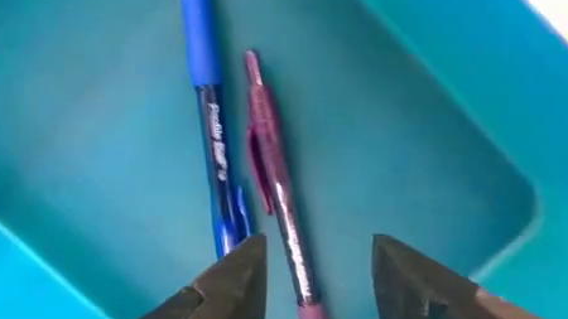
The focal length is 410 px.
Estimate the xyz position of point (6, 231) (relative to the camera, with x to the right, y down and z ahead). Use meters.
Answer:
(-0.119, 0.031, 0.174)

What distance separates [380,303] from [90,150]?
5.06 inches

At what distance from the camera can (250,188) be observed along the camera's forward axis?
0.163 metres

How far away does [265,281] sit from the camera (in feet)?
0.302

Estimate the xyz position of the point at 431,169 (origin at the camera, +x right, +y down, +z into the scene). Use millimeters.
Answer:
(57, 4, 157)

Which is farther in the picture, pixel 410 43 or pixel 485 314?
pixel 410 43

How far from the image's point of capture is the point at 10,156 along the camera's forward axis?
169 millimetres

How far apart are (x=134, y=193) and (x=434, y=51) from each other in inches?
4.95

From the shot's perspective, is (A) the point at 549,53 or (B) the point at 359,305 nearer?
(A) the point at 549,53

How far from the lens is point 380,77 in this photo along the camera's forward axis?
15.3 cm

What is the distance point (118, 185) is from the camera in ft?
0.548

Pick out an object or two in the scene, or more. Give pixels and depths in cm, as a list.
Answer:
- purple pen (280,211): 16.0 cm
- blue pen (203,117): 15.3 cm

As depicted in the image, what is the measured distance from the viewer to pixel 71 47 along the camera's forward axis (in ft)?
0.524

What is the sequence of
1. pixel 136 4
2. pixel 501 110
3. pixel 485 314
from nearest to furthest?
pixel 485 314 → pixel 501 110 → pixel 136 4

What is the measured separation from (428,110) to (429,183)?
2.8 cm

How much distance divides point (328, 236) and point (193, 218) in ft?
0.182

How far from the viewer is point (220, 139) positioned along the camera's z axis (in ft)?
0.503

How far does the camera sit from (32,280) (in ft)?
0.552
